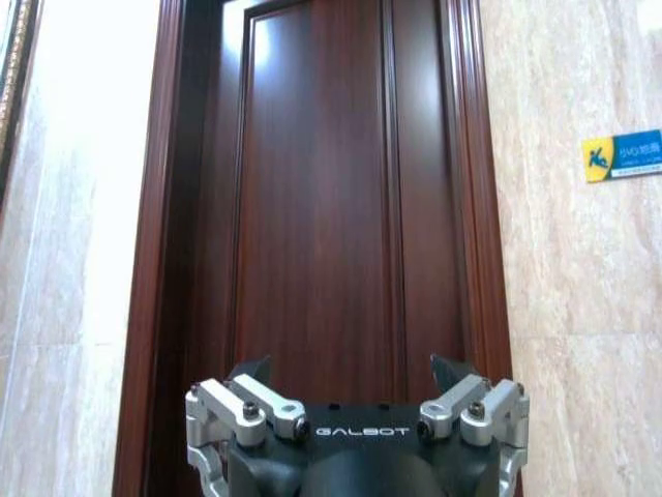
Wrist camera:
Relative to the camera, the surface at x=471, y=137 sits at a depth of 65 cm.
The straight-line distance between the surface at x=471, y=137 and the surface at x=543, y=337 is 30 cm.
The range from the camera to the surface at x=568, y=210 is 60 cm.
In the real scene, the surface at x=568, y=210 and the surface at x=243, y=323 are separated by 71 cm, point to point.
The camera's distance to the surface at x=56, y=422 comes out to 79 cm.
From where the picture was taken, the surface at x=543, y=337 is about 57 cm away.
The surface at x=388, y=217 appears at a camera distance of 78 cm.
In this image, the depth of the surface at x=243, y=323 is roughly 83 cm.
